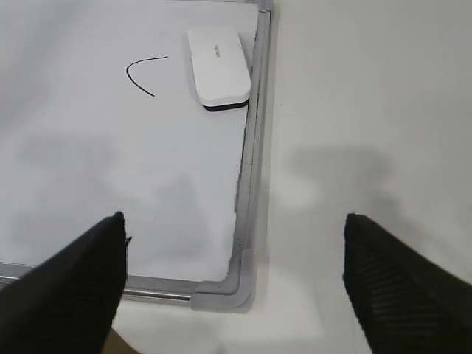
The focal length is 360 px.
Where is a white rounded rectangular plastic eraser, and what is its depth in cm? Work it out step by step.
Pixel: (218, 59)
Endpoints: (193, 70), (246, 62)
Apparent size = sqrt((246 - 193)^2 + (70 - 62)^2) = 54 px
True size ≈ 6.4 cm
Depth = focal length * true size / apparent size = 360 * 6.4 / 54 = 42.7 cm
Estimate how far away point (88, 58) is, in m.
0.49
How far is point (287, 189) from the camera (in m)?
0.37
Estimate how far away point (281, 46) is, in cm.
50.5
